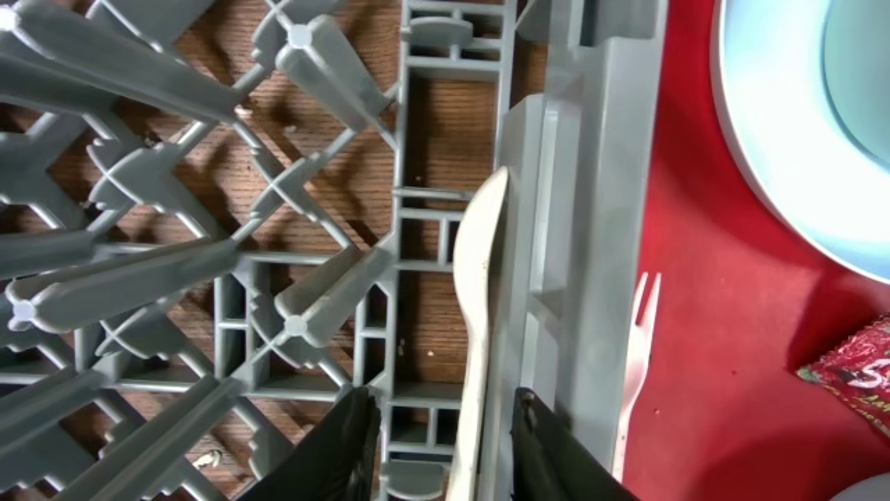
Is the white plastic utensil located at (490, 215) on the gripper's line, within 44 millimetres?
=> Yes
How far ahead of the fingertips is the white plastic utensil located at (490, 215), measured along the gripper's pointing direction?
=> 49 millimetres
